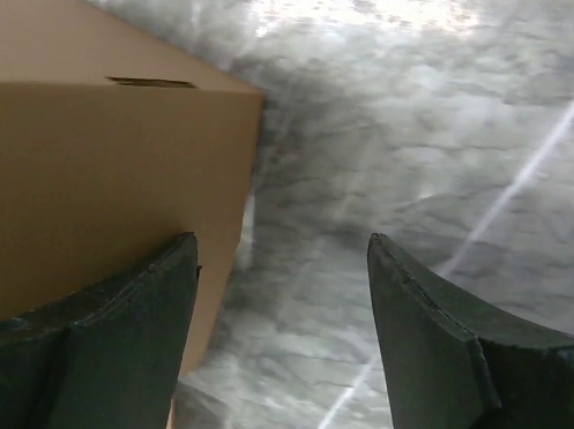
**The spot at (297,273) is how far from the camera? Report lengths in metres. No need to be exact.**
0.18m.

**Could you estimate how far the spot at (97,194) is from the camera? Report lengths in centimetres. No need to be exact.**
12cm.

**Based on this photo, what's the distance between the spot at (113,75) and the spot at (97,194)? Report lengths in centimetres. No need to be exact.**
3cm.

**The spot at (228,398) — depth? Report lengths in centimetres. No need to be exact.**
23cm.

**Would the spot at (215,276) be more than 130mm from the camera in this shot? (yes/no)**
Yes.

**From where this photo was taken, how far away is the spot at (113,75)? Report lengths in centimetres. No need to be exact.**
11cm.

